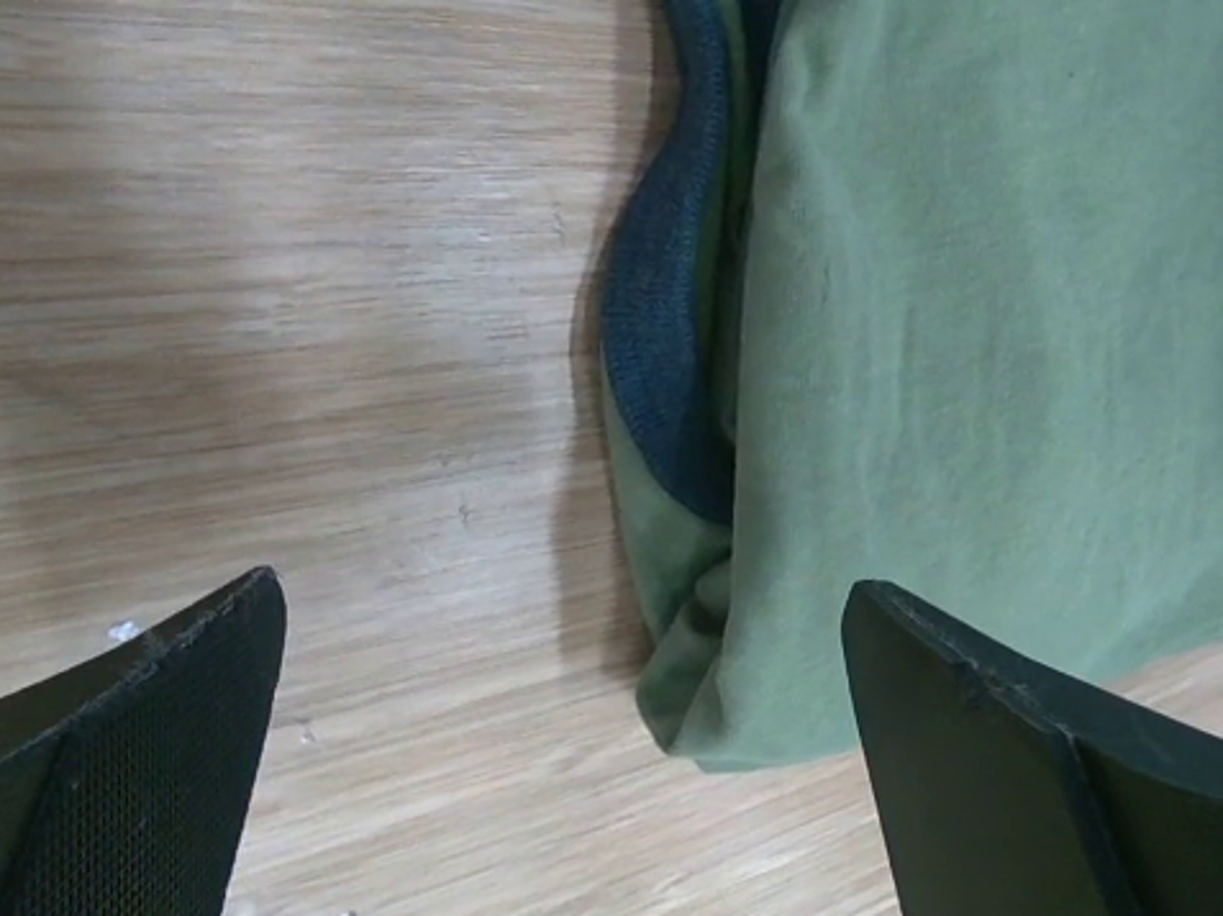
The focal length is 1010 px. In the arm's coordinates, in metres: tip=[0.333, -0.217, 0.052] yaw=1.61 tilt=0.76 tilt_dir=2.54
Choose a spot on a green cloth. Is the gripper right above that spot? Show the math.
Green cloth: pixel (1080, 93)
Where the gripper would land: (462, 517)
Offset right in the image ≈ 0.114 m
Offset up in the image ≈ 0.076 m
Image right, in the arm's axes = (cos(yaw), sin(yaw)) = (cos(1.61), sin(1.61)) = (-0.039, 0.999)
Image up, in the arm's axes = (-sin(yaw), cos(yaw)) = (-0.999, -0.039)
Move = offset right · image right + offset up · image up = 0.114 · (-0.039, 0.999) + 0.076 · (-0.999, -0.039) = (-0.080, 0.111) m
New position = tip + move = (0.333, -0.217) + (-0.080, 0.111) = (0.253, -0.106) m
Length of the move = √((-0.080)² + 0.111²) = 0.137 m
Lined up (within 0.02 m)? 0.137 ≥ 0.02, so no
